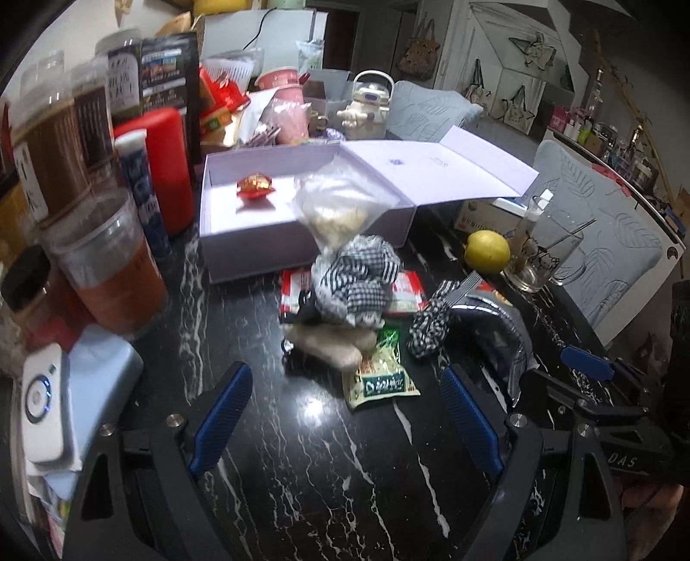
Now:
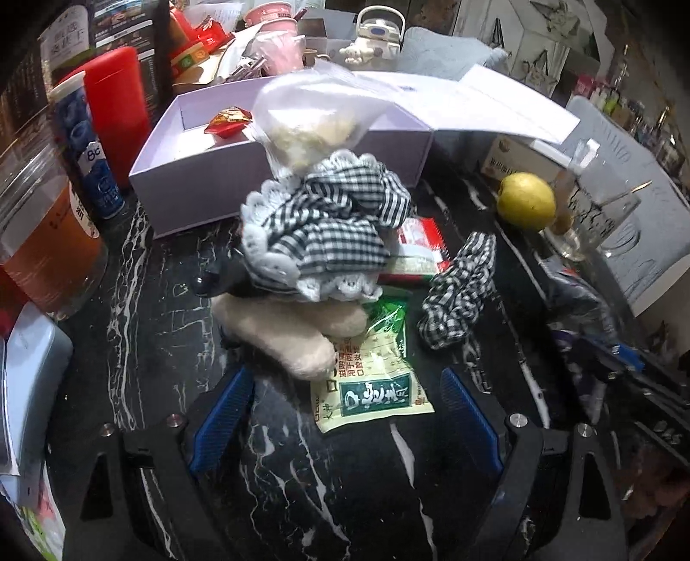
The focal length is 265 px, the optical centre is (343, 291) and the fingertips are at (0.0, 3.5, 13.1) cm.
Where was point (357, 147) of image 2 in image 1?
[367, 230]
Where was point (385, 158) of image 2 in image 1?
[381, 227]
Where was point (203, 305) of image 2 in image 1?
[262, 333]
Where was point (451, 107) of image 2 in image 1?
[431, 177]
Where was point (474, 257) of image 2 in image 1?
[442, 298]
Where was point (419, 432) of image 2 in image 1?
[413, 410]
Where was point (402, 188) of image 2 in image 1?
[394, 256]
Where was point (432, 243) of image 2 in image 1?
[415, 290]
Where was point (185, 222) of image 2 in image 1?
[235, 273]
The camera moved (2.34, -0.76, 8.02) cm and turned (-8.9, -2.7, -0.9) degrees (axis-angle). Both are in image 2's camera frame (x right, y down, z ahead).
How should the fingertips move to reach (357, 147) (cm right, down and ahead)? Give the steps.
Match in image 1: (367, 230)
Lens distortion: too large to triangulate
Estimated depth ≈ 16.7 cm
Right of the camera ≈ 1.0 cm
Down from the camera ≈ -10.2 cm
From the fingertips = (right, down, depth) − fingertips = (1.0, -10.2, 16.7) − (0.0, 3.5, 13.1) = (1.0, -13.7, 3.6) cm
Between the fingers? no
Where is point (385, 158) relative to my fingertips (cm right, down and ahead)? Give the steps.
Match in image 1: (381, 227)
Lens distortion: too large to triangulate
Estimated depth ≈ 18.4 cm
Right of the camera ≈ 3.2 cm
Down from the camera ≈ -10.2 cm
From the fingertips = (right, down, depth) − fingertips = (3.2, -10.2, 18.4) − (0.0, 3.5, 13.1) = (3.2, -13.7, 5.3) cm
Between the fingers? no
